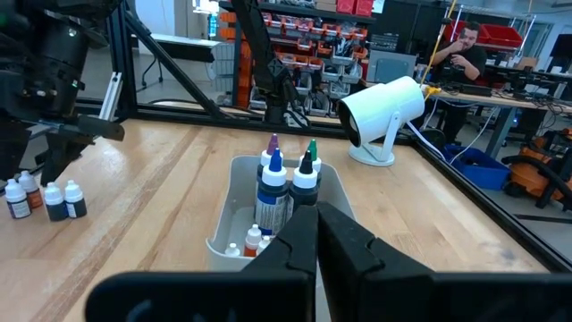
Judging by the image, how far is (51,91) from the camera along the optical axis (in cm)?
30.5

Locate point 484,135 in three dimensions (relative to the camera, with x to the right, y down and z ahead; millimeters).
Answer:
(2197, -299, 3212)

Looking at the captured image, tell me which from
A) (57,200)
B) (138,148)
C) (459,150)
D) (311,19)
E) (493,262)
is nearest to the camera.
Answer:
(57,200)

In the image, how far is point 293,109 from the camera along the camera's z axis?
73.4cm

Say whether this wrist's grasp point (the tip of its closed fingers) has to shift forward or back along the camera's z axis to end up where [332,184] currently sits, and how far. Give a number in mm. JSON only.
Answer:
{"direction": "forward", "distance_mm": 268}

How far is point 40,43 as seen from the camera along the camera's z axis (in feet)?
1.015

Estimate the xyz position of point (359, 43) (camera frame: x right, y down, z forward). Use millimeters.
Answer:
(540, -892, 2171)

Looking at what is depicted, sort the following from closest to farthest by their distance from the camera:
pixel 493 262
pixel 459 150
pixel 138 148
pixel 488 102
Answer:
pixel 493 262 < pixel 138 148 < pixel 488 102 < pixel 459 150

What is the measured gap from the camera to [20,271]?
283mm

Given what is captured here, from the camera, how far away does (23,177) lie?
351mm

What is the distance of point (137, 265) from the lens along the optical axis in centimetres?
30.7

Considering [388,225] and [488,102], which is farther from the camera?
[488,102]

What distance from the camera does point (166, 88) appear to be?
352.4 centimetres

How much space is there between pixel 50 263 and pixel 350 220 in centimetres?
34.6

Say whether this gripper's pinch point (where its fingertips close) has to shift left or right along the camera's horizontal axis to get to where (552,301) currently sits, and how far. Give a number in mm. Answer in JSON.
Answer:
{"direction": "right", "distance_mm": 23}

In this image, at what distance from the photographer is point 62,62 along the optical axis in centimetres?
31.6

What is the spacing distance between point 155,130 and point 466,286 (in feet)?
2.306

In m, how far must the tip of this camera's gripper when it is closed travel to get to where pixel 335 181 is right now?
0.267

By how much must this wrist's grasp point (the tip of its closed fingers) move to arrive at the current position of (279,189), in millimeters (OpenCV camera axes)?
(-20, 12, 217)

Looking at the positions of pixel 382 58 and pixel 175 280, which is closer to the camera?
pixel 175 280

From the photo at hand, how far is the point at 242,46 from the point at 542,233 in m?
2.673

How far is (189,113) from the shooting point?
0.743 m

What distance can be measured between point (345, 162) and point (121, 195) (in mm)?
415

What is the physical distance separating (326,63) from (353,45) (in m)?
0.236

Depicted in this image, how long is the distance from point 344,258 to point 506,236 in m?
0.494

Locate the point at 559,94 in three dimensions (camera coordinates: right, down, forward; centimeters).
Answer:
(299.2, -74.9, 318.0)
